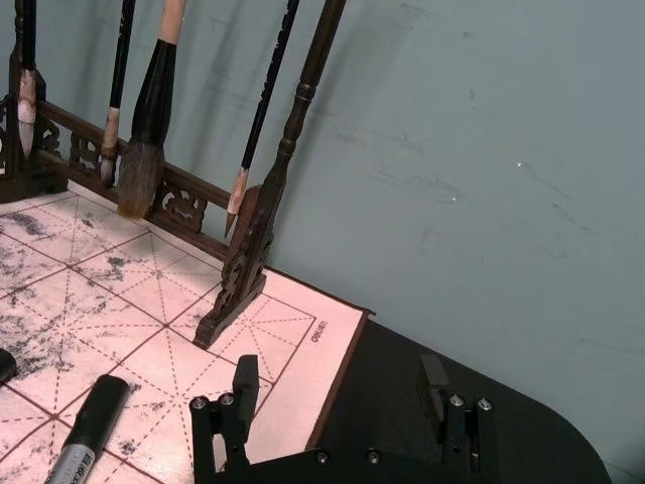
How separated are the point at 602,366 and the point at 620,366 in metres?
0.015

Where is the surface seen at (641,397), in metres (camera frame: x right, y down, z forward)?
(0.313, 0.151, 0.383)

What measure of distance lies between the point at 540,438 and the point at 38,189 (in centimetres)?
52.7

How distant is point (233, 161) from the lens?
1.384ft

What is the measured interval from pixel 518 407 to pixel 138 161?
39.2cm

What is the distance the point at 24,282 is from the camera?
0.296 meters

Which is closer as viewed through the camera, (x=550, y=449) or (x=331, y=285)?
(x=550, y=449)

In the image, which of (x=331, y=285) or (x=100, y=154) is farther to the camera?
(x=331, y=285)

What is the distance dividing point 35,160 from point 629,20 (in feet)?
1.656

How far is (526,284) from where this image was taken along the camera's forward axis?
1.238ft

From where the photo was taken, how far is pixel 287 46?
0.366 meters

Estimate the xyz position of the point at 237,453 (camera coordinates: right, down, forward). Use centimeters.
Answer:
(-2.5, 6.4, 11.9)

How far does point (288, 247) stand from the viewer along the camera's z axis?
0.434m

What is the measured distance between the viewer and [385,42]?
1.122 ft

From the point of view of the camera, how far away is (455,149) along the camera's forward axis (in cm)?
35.6

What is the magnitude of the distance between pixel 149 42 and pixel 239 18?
0.104 m

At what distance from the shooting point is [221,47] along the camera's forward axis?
15.08 inches

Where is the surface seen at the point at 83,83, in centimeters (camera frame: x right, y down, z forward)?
(-26.4, -17.8, 43.9)

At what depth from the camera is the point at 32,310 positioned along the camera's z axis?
0.920 ft

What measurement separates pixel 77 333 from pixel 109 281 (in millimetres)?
61
